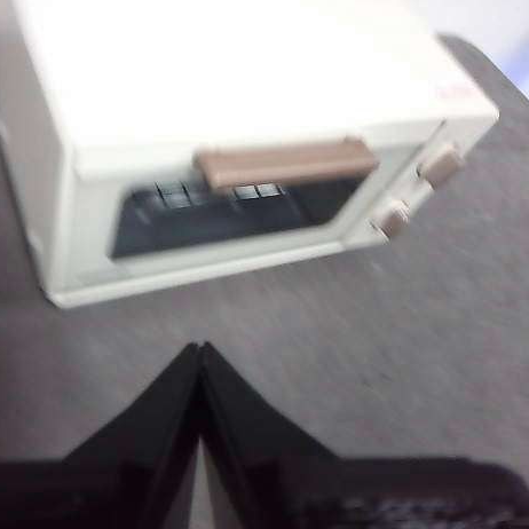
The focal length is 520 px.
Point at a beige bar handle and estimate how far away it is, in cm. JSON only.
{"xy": [283, 165], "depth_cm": 34.3}
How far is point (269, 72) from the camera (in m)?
0.372
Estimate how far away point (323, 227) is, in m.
0.498
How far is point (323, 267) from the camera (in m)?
0.562
